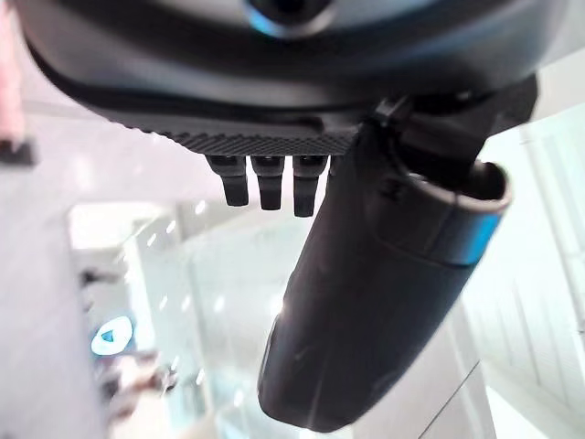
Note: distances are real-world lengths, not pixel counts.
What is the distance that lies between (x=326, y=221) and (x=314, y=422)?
6.4 centimetres

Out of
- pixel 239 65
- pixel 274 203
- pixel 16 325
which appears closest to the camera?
pixel 239 65

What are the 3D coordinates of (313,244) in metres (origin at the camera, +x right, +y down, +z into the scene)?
(0.005, 0.004, 0.072)

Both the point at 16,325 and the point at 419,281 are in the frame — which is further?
the point at 16,325

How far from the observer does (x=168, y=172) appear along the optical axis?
2.344 feet

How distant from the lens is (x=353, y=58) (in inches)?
1.87

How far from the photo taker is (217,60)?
0.156 feet

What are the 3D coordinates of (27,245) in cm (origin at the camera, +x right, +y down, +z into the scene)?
(-49.5, 2.7, 51.7)

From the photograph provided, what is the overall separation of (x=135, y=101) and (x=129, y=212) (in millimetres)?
678

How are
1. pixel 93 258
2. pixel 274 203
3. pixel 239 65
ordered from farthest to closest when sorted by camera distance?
pixel 93 258 > pixel 274 203 > pixel 239 65

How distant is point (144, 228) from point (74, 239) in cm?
13.2

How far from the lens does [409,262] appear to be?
0.202 ft

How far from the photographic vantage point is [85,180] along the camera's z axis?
1.951 feet

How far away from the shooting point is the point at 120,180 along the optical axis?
638 millimetres

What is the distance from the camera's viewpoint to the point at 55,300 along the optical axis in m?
0.527

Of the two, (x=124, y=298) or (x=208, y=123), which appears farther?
(x=124, y=298)

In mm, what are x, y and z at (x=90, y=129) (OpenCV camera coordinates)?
(-454, -227, 623)

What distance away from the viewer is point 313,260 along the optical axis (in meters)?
0.072

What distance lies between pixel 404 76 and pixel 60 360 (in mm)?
707

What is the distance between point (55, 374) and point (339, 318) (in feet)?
2.212

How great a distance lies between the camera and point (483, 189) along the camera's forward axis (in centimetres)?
5.8

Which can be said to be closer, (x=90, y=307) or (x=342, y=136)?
(x=342, y=136)
